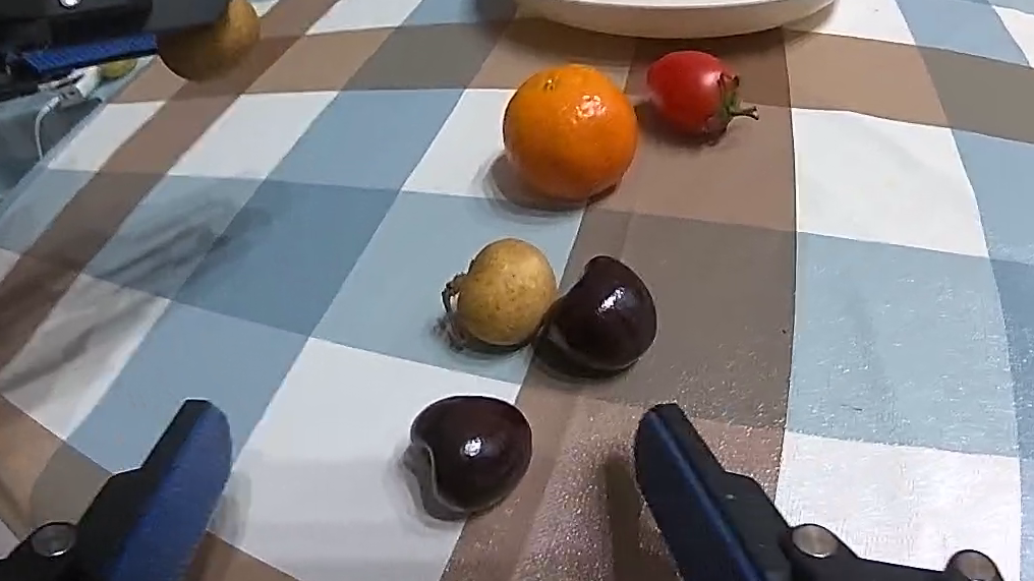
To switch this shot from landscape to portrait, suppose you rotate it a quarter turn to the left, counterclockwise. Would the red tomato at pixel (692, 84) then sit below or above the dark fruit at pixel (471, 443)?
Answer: Above
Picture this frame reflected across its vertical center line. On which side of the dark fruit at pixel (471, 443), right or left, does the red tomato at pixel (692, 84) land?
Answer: Left
